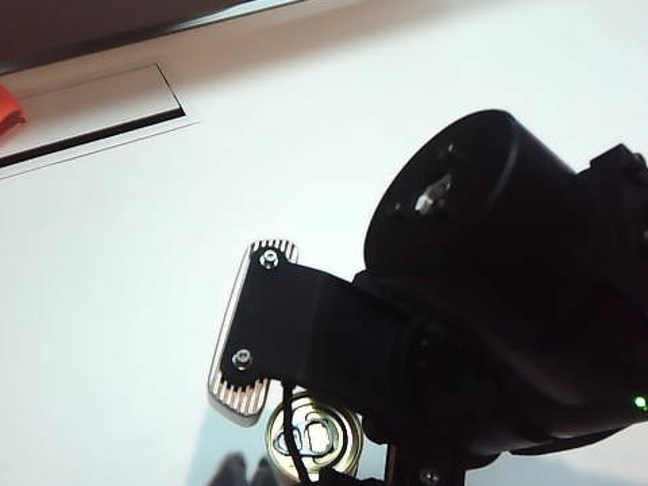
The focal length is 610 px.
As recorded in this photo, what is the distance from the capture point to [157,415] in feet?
1.384

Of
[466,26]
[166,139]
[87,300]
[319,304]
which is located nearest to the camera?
[319,304]

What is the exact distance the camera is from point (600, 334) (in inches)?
7.06

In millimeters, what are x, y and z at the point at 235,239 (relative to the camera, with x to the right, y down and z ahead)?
(-75, -3, 518)

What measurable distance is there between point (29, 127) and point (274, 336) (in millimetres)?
467

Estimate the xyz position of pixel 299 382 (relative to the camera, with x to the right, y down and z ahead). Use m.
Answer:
(-0.010, 0.054, 0.238)

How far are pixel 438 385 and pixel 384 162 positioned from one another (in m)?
0.360

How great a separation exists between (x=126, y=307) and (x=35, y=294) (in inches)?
2.86

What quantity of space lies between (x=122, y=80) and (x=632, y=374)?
0.588 metres

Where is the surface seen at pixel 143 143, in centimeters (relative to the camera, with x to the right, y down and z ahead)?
(-17.3, -9.6, 58.5)

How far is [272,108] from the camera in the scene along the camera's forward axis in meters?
0.624

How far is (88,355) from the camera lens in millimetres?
446

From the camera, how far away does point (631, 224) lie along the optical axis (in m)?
0.167

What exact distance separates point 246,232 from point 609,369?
37.2cm

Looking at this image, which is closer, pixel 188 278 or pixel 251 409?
pixel 251 409

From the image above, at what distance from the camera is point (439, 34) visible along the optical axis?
28.19 inches

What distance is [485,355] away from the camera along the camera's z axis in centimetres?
21.9

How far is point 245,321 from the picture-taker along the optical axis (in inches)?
9.52

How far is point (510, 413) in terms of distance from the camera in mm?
229

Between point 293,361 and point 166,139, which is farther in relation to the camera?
point 166,139

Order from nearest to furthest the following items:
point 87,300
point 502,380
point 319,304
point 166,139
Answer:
point 502,380 < point 319,304 < point 87,300 < point 166,139

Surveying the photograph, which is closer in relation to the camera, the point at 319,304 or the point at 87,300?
the point at 319,304

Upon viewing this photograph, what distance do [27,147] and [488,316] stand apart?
0.523 m
